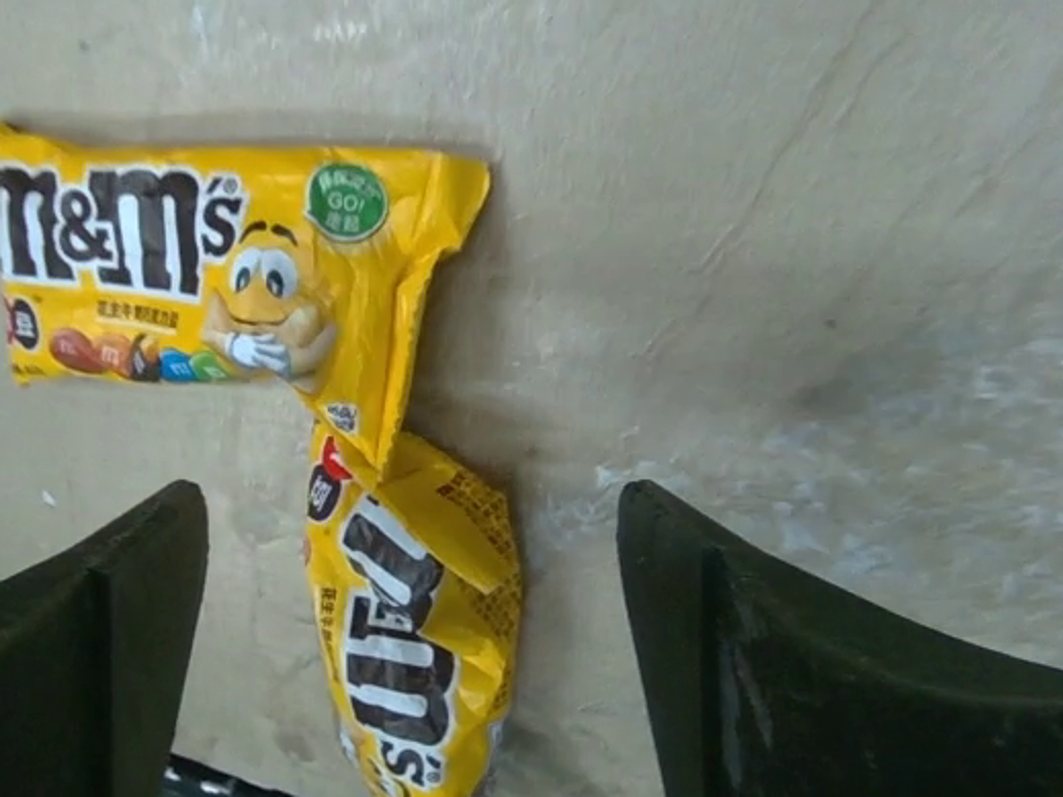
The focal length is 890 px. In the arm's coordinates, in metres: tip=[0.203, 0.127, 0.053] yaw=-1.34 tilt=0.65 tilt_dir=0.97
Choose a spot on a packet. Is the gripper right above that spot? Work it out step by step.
Packet: pixel (209, 265)
Going straight down, the gripper lands at: (516, 397)
Offset right in the picture ≈ -0.056 m
Offset up in the picture ≈ 0.029 m
Picture right, in the arm's axes = (cos(yaw), sin(yaw)) = (cos(-1.34), sin(-1.34)) = (0.229, -0.973)
Picture up, in the arm's axes = (-sin(yaw), cos(yaw)) = (0.973, 0.229)
Move = offset right × picture right + offset up × picture up = -0.056 × (0.229, -0.973) + 0.029 × (0.973, 0.229) = (0.015, 0.061) m
New position = tip + move = (0.203, 0.127) + (0.015, 0.061) = (0.218, 0.188) m
Length of the move = √(0.015² + 0.061²) = 0.063 m
Lined up (within 0.02 m)? 0.063 ≥ 0.02, so no
